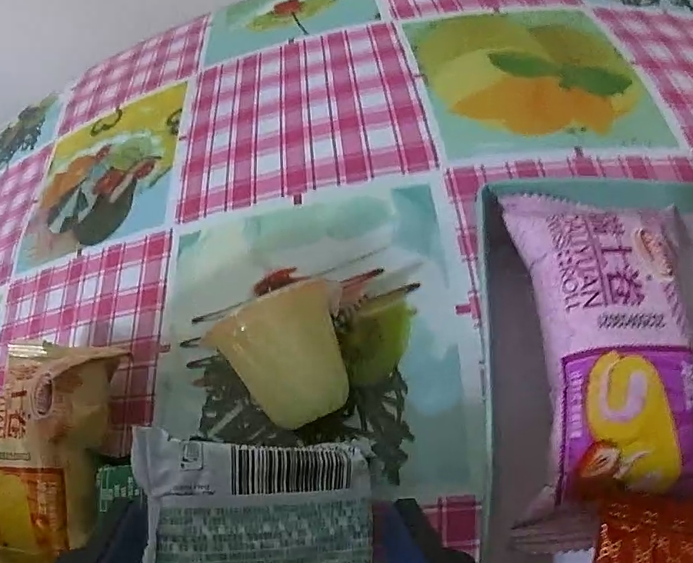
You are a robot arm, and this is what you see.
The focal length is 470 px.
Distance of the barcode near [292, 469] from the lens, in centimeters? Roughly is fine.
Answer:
11
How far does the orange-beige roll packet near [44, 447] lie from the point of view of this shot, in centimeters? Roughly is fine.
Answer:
13
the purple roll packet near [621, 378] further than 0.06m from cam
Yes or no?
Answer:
yes
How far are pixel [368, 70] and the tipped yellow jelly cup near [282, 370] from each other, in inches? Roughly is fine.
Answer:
7
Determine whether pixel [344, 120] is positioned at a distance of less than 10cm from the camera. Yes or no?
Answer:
no
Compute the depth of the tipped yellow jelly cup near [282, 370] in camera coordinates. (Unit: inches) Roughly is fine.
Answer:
5
